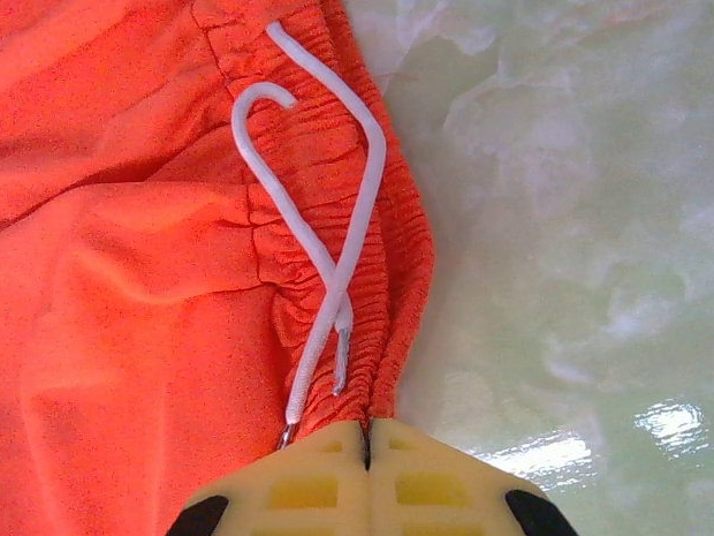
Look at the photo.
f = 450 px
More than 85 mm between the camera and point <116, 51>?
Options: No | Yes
Yes
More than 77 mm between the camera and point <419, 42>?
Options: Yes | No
Yes
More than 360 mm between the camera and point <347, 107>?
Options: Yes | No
No
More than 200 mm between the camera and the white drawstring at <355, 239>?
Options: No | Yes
No
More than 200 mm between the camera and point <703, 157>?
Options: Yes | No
No
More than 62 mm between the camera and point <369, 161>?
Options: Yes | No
Yes
